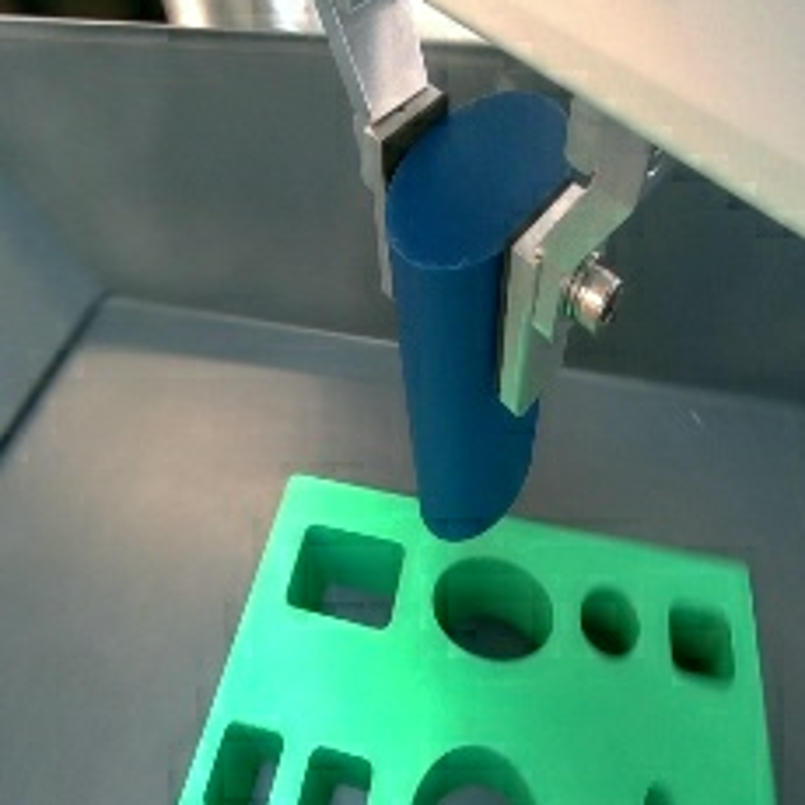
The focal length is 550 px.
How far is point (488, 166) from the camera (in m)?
0.12
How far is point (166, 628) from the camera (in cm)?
30.3
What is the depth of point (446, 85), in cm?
31.6
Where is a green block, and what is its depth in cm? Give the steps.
Location: (621, 701)
Edge pixels: (222, 680), (757, 680)
Size in the image = 757 - 222 = 535 px
True size ~ 23.0 cm
Distance = focal length * true size / size in the image = 550 * 23.0 / 535 = 23.6 cm
